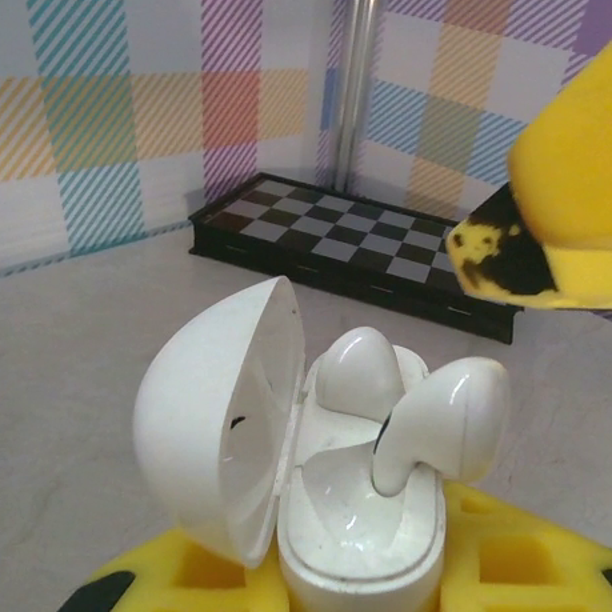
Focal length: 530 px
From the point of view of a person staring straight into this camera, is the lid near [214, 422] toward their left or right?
right

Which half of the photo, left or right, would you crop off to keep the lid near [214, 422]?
right

